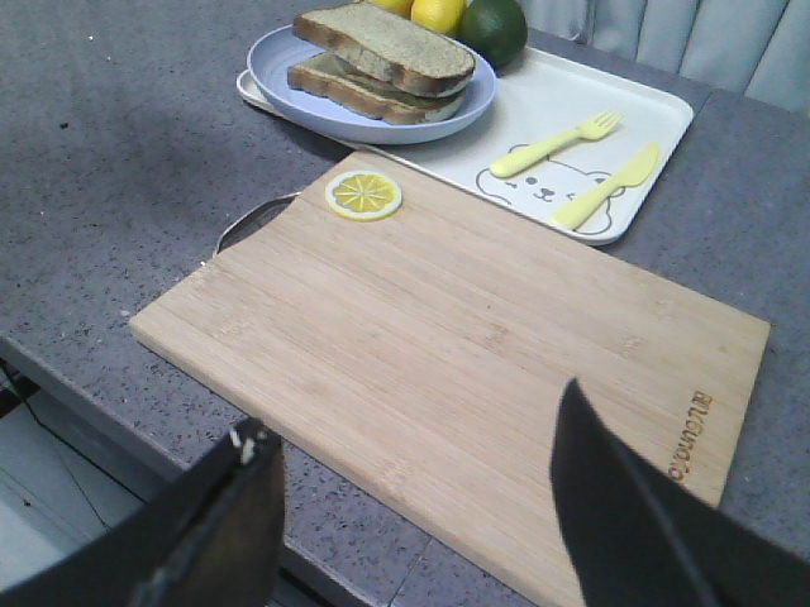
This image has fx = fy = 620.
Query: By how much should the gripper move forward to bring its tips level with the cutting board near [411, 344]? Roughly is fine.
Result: roughly 24 cm
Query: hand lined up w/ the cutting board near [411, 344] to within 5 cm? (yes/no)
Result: no
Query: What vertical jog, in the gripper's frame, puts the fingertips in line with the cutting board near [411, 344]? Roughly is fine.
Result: down by 9 cm
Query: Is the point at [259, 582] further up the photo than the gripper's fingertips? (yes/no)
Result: no
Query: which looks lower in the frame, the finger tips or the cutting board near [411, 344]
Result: the finger tips
